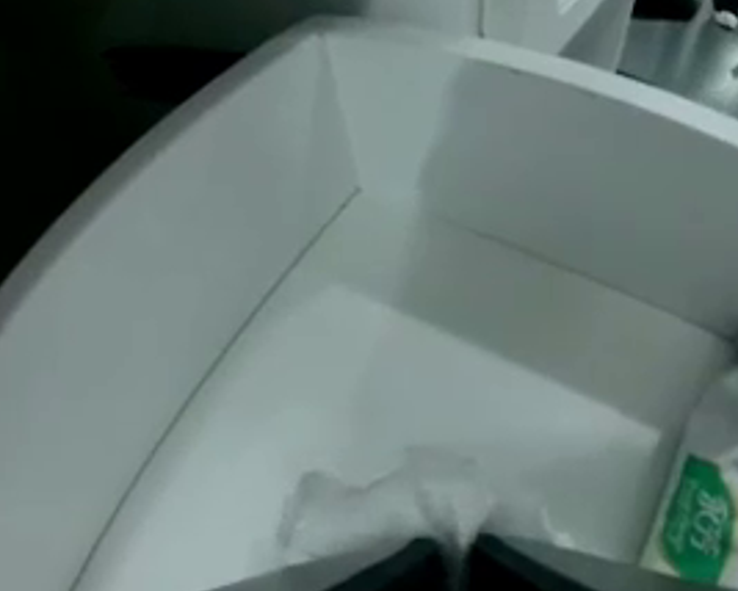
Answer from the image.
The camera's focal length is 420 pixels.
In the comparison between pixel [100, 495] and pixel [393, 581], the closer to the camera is pixel [393, 581].
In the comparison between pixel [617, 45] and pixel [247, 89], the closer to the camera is pixel [247, 89].
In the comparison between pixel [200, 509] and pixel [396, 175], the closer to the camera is pixel [200, 509].
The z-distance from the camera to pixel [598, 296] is 14cm.
